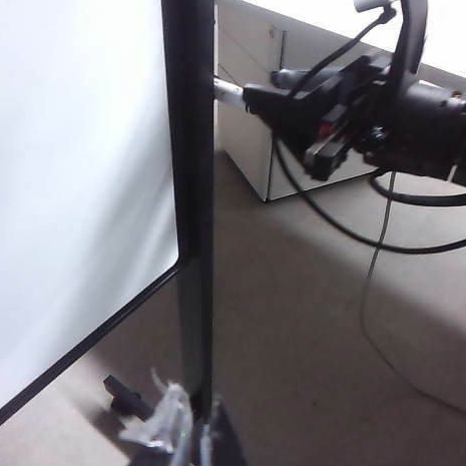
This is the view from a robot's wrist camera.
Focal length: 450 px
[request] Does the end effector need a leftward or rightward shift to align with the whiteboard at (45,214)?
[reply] left
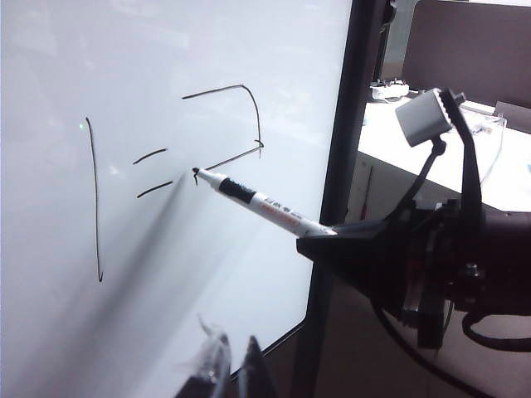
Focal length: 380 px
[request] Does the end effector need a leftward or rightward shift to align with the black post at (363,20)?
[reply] right
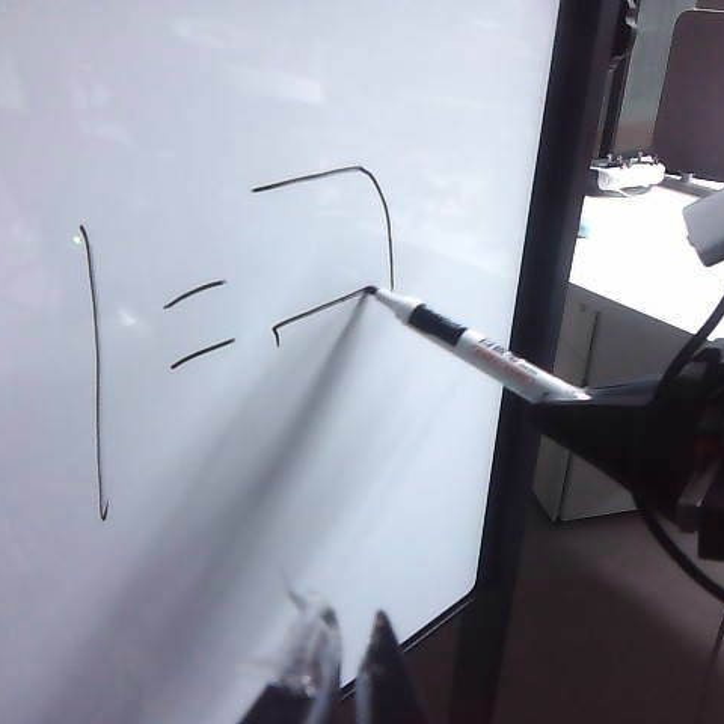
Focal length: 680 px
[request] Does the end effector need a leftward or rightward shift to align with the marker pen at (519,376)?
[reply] right
